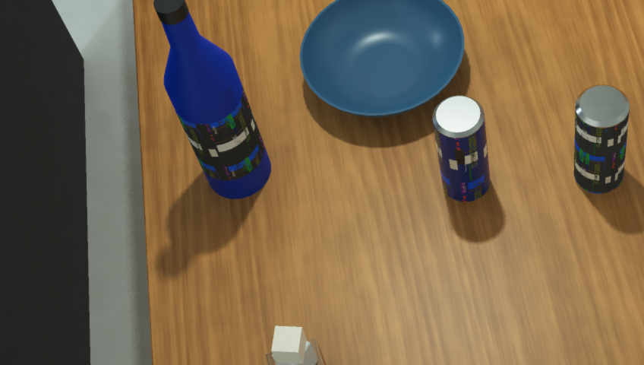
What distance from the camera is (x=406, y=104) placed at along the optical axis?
1374mm

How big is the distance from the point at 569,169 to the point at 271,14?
43.7 centimetres

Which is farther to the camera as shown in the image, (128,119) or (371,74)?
(128,119)

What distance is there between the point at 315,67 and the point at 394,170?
0.546 feet

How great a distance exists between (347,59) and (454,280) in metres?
0.328

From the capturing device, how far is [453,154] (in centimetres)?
122.3

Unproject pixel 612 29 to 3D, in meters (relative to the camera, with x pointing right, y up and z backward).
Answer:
(0.344, 0.181, -1.396)

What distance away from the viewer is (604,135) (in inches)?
46.61

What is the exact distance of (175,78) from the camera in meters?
1.193

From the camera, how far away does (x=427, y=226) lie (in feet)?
4.251

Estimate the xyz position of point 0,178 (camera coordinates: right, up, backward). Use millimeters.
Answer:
(-466, 6, -1709)

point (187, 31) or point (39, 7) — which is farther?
point (39, 7)

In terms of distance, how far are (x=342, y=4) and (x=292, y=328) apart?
18.80 inches

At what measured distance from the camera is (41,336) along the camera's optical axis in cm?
174.8

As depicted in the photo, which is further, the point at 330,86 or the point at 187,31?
the point at 330,86

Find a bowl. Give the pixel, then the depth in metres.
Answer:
(381, 54), 1.429 metres

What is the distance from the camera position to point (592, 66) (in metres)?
1.373

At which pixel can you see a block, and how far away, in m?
[288,344], 1.109 m

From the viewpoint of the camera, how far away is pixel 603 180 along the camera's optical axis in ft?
4.115
